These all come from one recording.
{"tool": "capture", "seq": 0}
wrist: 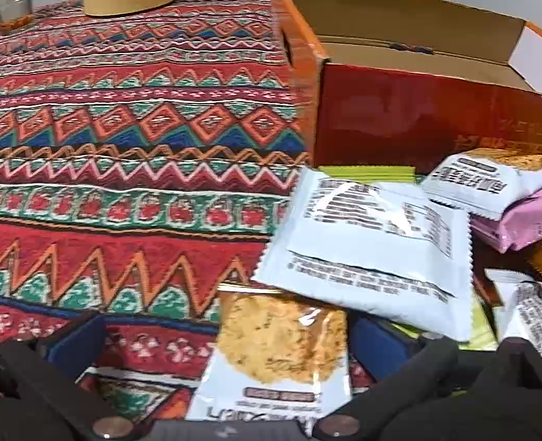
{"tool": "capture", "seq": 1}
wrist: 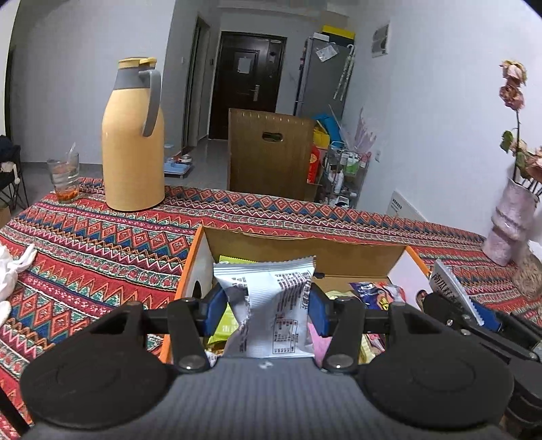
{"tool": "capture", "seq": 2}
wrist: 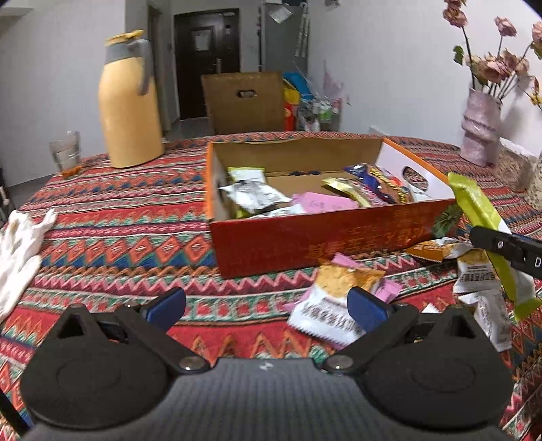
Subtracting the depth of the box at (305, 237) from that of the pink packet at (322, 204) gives 0.09 m.
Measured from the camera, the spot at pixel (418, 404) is 0.04 m away.
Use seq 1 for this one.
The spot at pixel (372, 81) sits 1.85 m from the camera.
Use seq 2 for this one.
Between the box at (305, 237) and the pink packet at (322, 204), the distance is 0.10 m.
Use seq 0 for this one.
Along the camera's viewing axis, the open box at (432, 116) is 0.20 m out.
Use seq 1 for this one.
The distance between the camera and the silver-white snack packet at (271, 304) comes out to 0.13 m.
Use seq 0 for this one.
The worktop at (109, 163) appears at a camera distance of 0.22 m.
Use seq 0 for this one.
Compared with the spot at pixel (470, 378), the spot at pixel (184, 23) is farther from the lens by 0.33 m.
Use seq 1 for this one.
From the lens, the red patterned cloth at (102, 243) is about 0.36 m away.
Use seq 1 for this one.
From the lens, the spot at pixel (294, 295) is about 0.13 m away.
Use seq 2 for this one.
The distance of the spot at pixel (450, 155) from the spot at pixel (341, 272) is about 0.71 m.
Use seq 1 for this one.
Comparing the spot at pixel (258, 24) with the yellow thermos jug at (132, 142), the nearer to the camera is the yellow thermos jug at (132, 142).
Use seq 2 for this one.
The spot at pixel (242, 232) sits 0.21 m from the camera.
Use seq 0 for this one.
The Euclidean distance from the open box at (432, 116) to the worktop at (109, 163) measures 0.19 m.
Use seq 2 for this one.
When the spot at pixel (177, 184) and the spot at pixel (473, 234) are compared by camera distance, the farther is the spot at pixel (177, 184).
